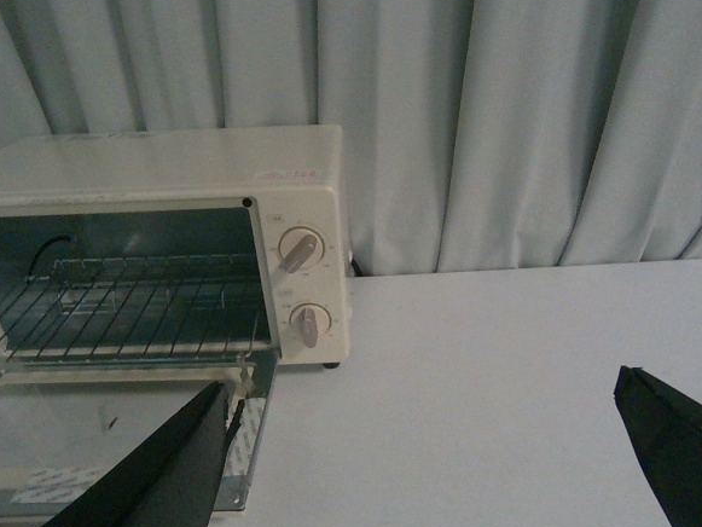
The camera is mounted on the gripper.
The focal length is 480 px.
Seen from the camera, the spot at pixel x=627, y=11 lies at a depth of 48.4 centimeters.
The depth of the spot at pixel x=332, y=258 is 39.9 centimeters.
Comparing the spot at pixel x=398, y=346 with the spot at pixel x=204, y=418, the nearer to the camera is the spot at pixel x=204, y=418.
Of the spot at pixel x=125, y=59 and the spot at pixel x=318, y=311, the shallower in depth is the spot at pixel x=318, y=311.
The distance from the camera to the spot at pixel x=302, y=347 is 44.5 centimeters.
